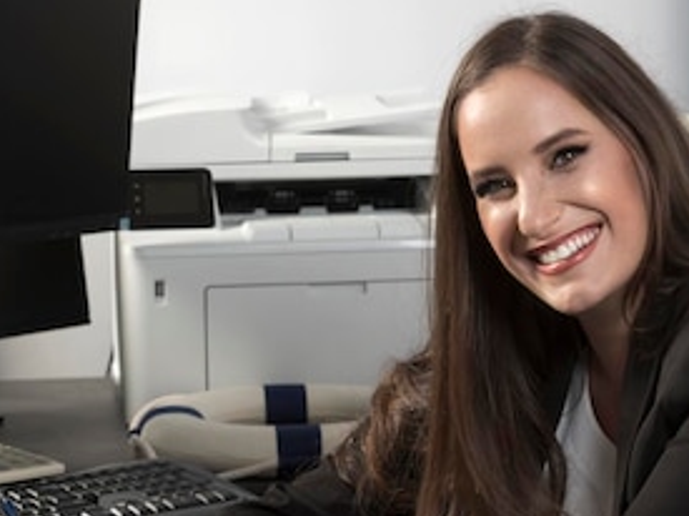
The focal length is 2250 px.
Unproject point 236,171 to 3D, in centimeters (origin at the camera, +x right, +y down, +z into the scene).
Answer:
(-14, -11, 288)

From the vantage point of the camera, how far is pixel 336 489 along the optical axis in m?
2.06

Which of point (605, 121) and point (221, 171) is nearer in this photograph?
point (605, 121)

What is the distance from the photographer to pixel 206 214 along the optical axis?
2.80 metres

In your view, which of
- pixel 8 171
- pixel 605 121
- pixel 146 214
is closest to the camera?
pixel 605 121

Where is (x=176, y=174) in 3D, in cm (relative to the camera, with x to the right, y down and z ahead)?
(-21, -10, 280)

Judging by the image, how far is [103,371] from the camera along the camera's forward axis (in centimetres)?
333

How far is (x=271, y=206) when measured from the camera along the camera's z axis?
2.90 metres

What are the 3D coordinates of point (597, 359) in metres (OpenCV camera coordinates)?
(0.23, 0.09, 2.06)

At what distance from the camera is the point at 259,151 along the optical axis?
2.88 meters

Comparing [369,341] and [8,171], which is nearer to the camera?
[8,171]

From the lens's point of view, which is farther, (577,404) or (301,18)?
(301,18)

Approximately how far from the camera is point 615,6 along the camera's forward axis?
3.30 meters

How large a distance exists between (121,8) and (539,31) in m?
0.62

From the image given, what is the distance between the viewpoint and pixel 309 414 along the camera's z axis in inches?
105

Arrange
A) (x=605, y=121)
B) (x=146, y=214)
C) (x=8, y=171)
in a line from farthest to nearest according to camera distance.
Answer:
1. (x=146, y=214)
2. (x=8, y=171)
3. (x=605, y=121)

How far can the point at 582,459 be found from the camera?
204 centimetres

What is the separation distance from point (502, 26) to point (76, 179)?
0.62 metres

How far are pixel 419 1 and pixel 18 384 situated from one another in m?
0.79

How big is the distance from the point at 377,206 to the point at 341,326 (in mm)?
195

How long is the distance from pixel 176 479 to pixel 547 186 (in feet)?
1.82

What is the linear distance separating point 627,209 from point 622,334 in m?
0.14

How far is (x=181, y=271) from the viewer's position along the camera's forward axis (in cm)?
278
